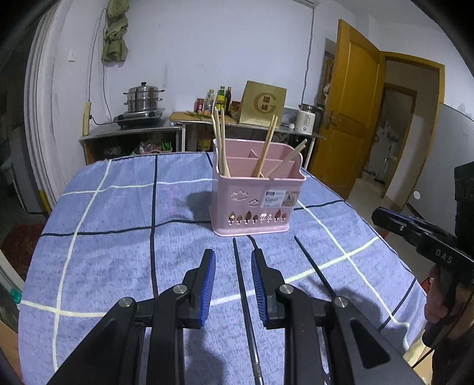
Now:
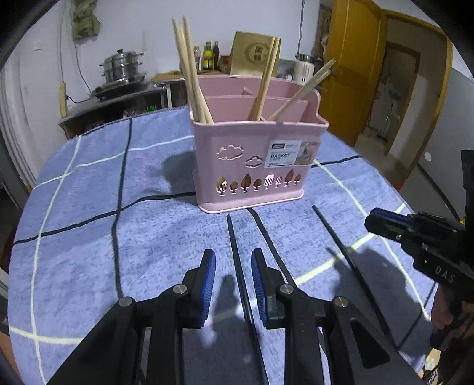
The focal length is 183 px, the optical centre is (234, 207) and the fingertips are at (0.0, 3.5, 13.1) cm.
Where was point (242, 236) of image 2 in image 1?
[243, 251]
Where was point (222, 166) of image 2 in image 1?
[233, 204]
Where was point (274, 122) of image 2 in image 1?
[268, 178]
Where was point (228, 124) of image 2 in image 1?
[239, 178]
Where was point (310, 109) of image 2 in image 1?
[295, 167]
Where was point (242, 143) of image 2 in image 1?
[247, 190]
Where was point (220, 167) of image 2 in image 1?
[232, 205]
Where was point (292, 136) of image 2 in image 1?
[280, 187]
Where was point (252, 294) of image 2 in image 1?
[251, 297]
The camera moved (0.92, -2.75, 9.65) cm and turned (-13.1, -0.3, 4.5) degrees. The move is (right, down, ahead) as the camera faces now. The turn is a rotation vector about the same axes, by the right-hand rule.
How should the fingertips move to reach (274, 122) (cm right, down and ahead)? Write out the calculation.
Match in image 1: (268, 178)
Lens distortion: small
Corrected for the turn = (268, 178) rotated by (13.1, 0.3, -4.5) degrees = (267, 130)
Disparity in y = 130 − 122 = 8 px, too small to triangulate
Depth ≈ 14.9 cm
Right of the camera ≈ 3.6 cm
Down from the camera ≈ -7.7 cm
From the fingertips = (right, down, depth) − fingertips = (3.6, -7.7, 14.9) − (0.0, 3.5, 13.1) = (3.6, -11.2, 1.8) cm
Between the fingers? no
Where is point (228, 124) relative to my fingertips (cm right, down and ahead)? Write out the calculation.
Match in image 1: (239, 178)
Lens distortion: small
Corrected for the turn = (239, 178) rotated by (13.1, 0.3, -4.5) degrees = (236, 132)
Disparity in x = 236 − 228 = 8 px, too small to triangulate
Depth ≈ 14.0 cm
Right of the camera ≈ -0.6 cm
Down from the camera ≈ -6.9 cm
From the fingertips = (right, down, depth) − fingertips = (-0.6, -6.9, 14.0) − (0.0, 3.5, 13.1) = (-0.6, -10.4, 0.9) cm
Between the fingers? no
